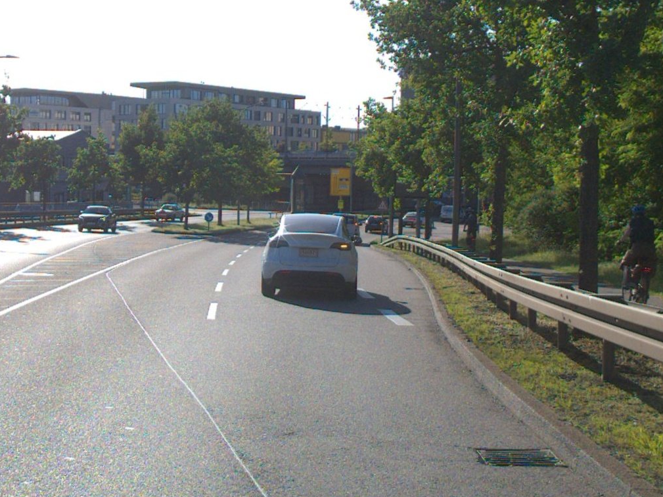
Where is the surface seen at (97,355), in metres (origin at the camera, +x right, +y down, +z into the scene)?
(-2.58, 1.13, 11.59)

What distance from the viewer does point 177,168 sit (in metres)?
70.8

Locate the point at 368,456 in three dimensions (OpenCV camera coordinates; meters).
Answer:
(0.24, 1.33, 7.24)

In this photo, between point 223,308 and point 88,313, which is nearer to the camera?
point 88,313

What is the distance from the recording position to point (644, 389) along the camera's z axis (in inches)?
372

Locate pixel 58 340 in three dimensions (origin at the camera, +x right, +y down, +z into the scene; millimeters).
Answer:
(-3367, 1086, 12916)

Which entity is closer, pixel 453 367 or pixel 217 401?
pixel 217 401

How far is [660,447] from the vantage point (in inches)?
269

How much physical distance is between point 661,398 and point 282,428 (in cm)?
316

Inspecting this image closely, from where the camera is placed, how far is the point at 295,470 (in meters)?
6.57

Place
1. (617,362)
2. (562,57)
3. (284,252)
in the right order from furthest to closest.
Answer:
1. (284,252)
2. (562,57)
3. (617,362)

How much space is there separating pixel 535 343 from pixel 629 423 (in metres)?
4.49

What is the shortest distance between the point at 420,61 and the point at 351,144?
47374mm

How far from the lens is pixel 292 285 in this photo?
20.1 meters

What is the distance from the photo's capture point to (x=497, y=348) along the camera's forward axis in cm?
1206

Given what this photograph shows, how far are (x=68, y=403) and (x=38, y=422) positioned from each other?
0.81 metres

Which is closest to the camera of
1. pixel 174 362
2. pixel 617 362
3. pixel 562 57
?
pixel 617 362

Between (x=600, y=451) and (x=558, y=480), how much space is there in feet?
1.14

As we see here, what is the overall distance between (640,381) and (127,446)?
4903 millimetres

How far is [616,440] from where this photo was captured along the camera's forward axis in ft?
23.5

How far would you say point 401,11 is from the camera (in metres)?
22.3

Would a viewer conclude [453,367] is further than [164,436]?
Yes

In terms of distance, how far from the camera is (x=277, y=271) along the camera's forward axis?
20114mm
